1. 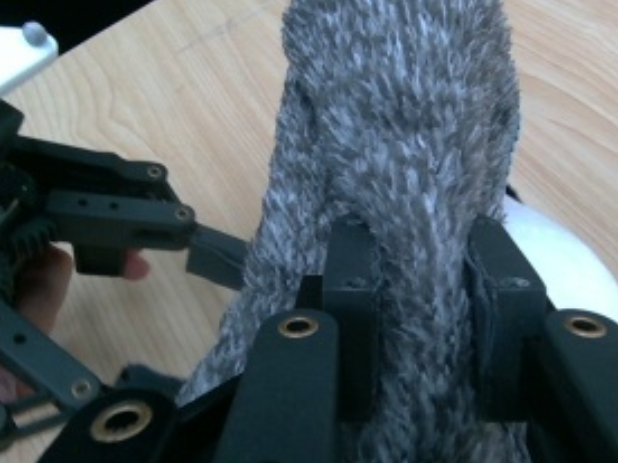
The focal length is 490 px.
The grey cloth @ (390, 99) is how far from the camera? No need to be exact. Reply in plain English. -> 9 cm from the camera.
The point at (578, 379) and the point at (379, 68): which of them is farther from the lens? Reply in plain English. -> the point at (379, 68)
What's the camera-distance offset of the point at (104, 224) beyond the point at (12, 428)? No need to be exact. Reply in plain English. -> Depth difference is 4 cm.
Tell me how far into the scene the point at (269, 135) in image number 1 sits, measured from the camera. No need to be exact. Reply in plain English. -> About 31 cm.
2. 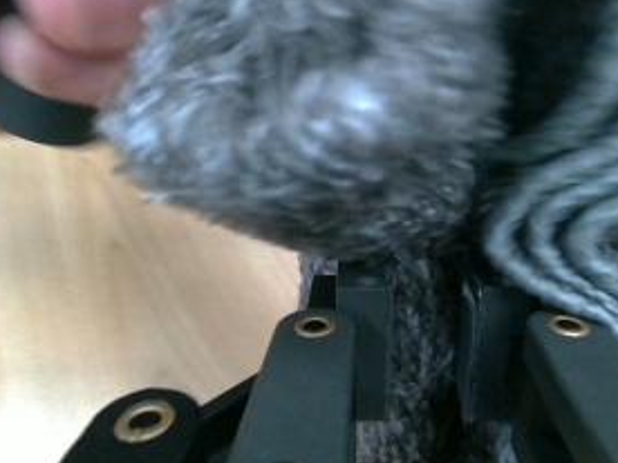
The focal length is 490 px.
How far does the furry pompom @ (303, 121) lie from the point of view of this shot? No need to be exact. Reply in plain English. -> Roughly 7 cm from the viewpoint.
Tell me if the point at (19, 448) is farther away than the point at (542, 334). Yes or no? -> yes
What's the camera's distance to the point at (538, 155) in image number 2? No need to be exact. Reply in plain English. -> I'd estimate 7 cm.
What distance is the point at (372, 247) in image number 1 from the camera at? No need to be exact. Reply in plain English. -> 9 cm.
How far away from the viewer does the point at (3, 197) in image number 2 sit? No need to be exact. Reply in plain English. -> Depth: 22 cm.
